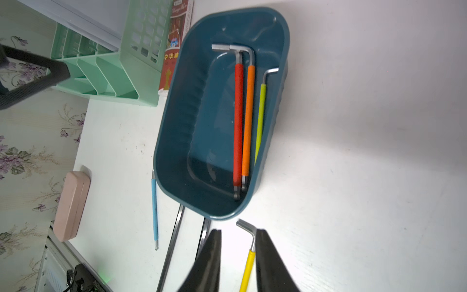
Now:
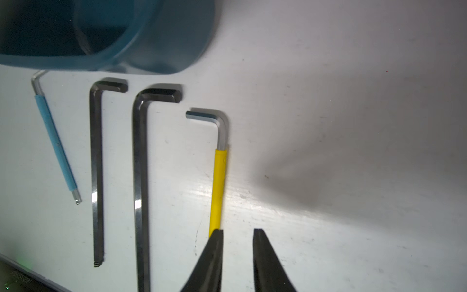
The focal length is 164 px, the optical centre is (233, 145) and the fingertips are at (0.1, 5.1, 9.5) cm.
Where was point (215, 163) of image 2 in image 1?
[247, 259]
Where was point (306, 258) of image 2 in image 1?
out of view
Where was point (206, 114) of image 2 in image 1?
[247, 228]
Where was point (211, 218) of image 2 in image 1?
[241, 290]
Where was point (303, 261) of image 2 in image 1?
out of view
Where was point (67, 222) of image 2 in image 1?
[144, 259]
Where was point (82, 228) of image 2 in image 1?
[153, 267]
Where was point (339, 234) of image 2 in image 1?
out of view
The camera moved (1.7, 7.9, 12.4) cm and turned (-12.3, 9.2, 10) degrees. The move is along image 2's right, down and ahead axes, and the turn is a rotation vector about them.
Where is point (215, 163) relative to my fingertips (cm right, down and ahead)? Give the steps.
Match in image 1: (247, 259)
Lens distortion: small, but non-square pixels can throw off triangulation
Depth: about 13.2 cm
Right of the camera = (x - centre x) * depth / focal length = (215 - 233) * 13.2 / 164 = -1.4 cm
Down from the camera = (y - centre y) * depth / focal length = (163 - 145) * 13.2 / 164 = 1.4 cm
From the fingertips = (right, down, depth) - fingertips = (-1.4, 1.4, 13.2) - (0.1, 5.1, 9.5) = (-1.5, -3.7, 3.7) cm
Is that point where the fingertips would close? no
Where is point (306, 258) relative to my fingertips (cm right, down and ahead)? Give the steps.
Match in image 1: out of view, so can't triangulate
Depth: about 12.8 cm
Right of the camera: about 5.7 cm
Down from the camera: about 8.3 cm
From the fingertips = (right, down, depth) - fingertips = (5.7, 8.3, 12.8) - (0.1, 5.1, 9.5) = (5.6, 3.2, 3.3) cm
Is that point where the fingertips would close? no
